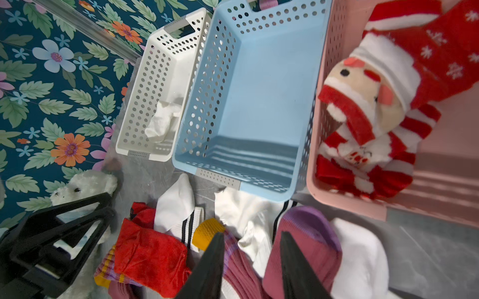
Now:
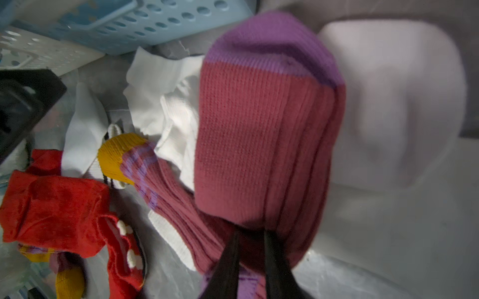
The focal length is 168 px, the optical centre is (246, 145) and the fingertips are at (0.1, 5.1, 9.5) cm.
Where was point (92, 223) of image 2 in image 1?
[178, 274]
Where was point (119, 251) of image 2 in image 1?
out of view
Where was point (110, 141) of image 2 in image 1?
[203, 224]
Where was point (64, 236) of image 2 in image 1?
[150, 276]
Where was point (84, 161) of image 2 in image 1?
[171, 222]
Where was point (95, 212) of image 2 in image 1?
[180, 266]
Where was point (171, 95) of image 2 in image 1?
[256, 222]
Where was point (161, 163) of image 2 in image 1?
[241, 252]
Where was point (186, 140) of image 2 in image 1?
[259, 247]
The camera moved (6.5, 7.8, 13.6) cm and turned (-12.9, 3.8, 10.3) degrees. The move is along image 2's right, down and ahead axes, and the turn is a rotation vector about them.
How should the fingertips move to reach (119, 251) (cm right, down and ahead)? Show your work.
Same point in image 1: out of view, so can't triangulate
Depth by eye ≈ 17.3 cm
Right of the camera ≈ -13.2 cm
Down from the camera ≈ 10.3 cm
Offset = (right, down, depth) − fingertips = (-13.2, 10.3, 17.3) − (0.1, 5.1, 9.5) = (-13.3, 5.2, 7.8) cm
Between the fingers? no
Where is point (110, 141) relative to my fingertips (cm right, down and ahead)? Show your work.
Same point in image 1: (203, 224)
Lens distortion: small
Without the rotation = (203, 224) rotated by (12.9, -3.8, -10.3) degrees = (206, 189)
Shift in x = 206 − 110 = 96 px
Pixels from centre = 206 − 246 = -40 px
Depth = (focal length × move right − pixels from centre × move ahead) / shift = (168 × 6.5 − (-40) × 13.6) / 96 = (1092 − (-544)) / 96 = 1636 / 96 = 17.0 cm
Right of the camera = (x − centre x) × depth / focal length = (110 − 246) × 17.0 / 168 = -13.8 cm
Down from the camera = (y − centre y) × depth / focal length = (141 − 145) × 17.0 / 168 = -0.4 cm
Offset = (right, down, depth) − fingertips = (-13.8, -0.4, 17.0) − (0.1, 5.1, 9.5) = (-13.9, -5.5, 7.5) cm
Between the fingers? no
